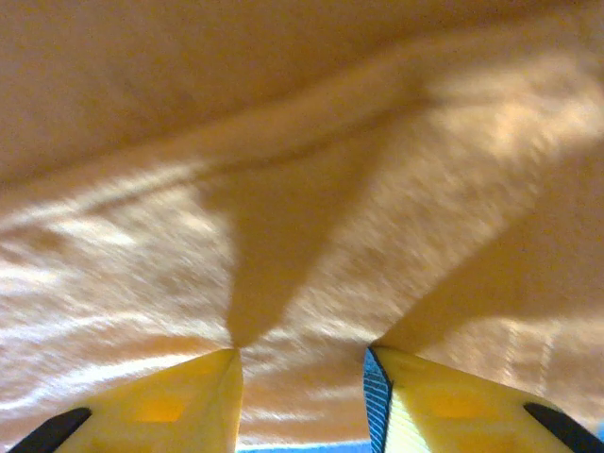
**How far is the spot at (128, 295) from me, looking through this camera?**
8 cm

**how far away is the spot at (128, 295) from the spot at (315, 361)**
5 cm

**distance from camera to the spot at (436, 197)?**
6 cm

